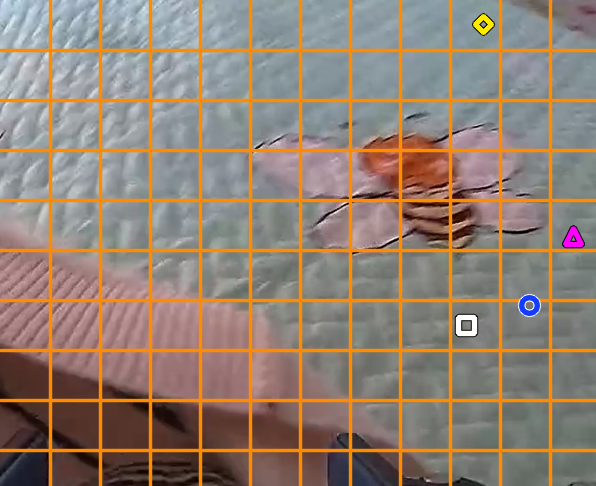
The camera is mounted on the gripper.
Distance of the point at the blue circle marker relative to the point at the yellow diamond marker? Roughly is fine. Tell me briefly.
Estimated: 0.39 m.

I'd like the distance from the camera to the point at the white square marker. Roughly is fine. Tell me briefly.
Around 0.32 m.

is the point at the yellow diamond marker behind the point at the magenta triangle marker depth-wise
yep

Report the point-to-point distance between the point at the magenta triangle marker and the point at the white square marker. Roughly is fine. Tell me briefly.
approx 0.12 m

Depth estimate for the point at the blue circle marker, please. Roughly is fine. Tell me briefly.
Estimated at 0.34 m.

